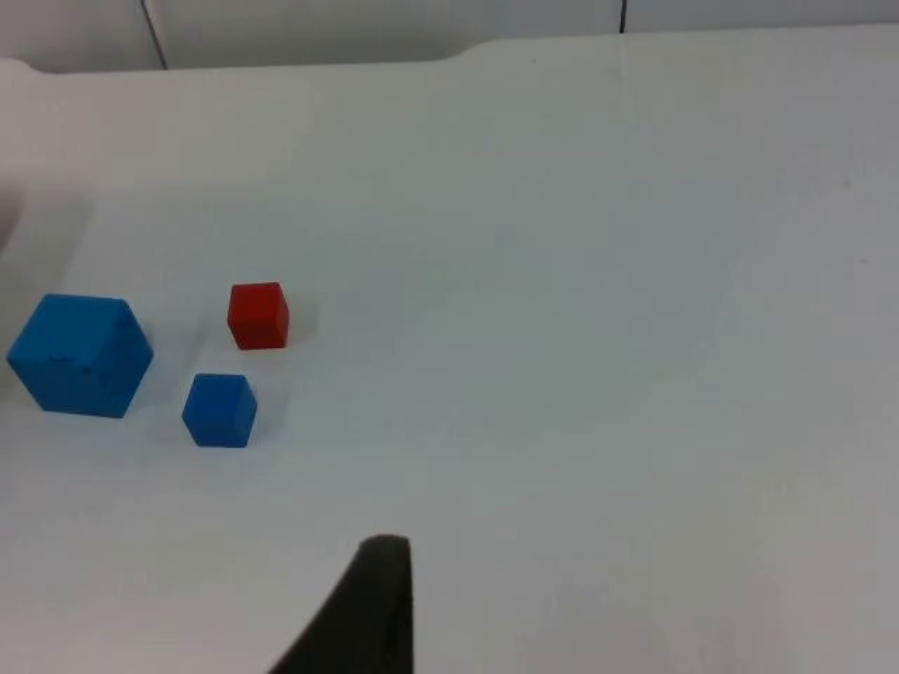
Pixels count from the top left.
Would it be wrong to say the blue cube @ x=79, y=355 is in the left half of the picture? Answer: no
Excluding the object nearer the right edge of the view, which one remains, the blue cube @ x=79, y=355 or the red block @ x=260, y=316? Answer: the blue cube
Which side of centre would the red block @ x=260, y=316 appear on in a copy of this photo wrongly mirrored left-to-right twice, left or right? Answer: left
